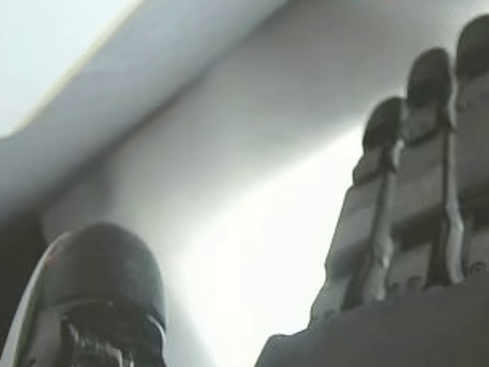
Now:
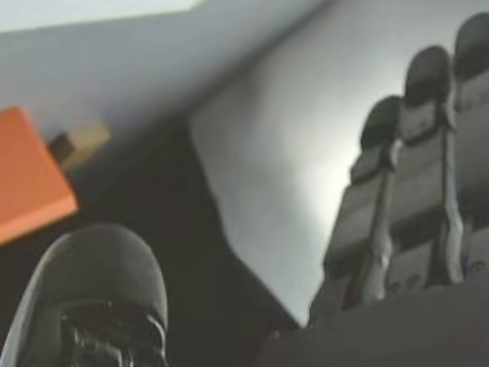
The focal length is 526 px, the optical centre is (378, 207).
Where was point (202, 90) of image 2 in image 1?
[50, 189]
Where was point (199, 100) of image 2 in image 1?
[49, 197]
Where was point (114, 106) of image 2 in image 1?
out of view
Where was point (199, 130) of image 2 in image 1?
[53, 226]
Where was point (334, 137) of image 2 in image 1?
[189, 225]
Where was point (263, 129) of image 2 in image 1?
[120, 220]
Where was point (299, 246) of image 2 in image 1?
[168, 333]
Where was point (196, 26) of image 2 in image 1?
[27, 142]
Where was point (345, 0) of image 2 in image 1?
[188, 99]
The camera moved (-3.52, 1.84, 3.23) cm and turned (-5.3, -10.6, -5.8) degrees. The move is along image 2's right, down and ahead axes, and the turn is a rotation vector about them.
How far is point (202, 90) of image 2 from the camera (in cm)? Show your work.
Match in image 1: (50, 189)
Lens distortion: small
Without the rotation = (50, 189) rotated by (5.3, 10.6, 5.8) degrees = (175, 118)
Shift in y = 118 - 90 = 28 px
Pixels from centre = 118 - 207 = -89 px
Depth = (focal length * move down - pixels from centre * move ahead) / shift = (526 * 1.84 - (-89) * 3.23) / 28 = (967.84 - (-287.47)) / 28 = 1255.31 / 28 = 44.8 cm
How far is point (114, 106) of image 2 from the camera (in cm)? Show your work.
Match in image 1: out of view, so can't triangulate
Depth ~ 37.5 cm
